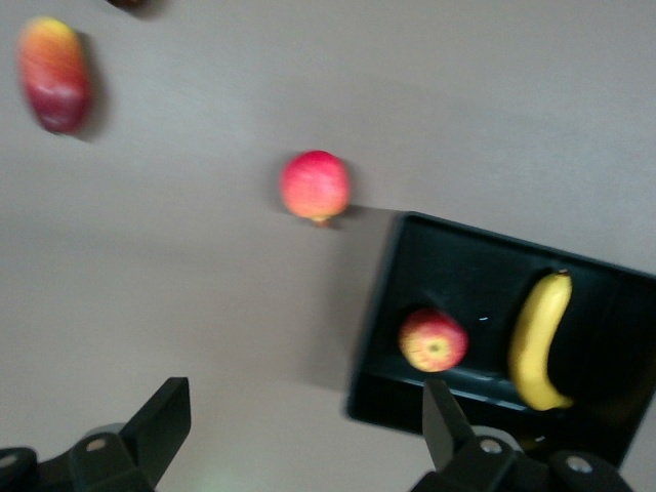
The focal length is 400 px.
Work out how far point [141, 281] is from the camera's viewpoint.
(A) 111.6 centimetres
(B) 236.4 centimetres
(C) 500.7 centimetres
(D) 52.7 centimetres
D
Estimate how far from the lens point [340, 360] is.
(A) 54.1 centimetres
(B) 114.5 centimetres
A
Need depth of point [284, 209] from the camera.
(A) 23.8 centimetres
(B) 49.8 centimetres
B
How far away does point [85, 246] sit from the point where this was shot?
(A) 223.7 centimetres
(B) 107.8 centimetres
(C) 52.0 centimetres
(D) 25.0 centimetres
C
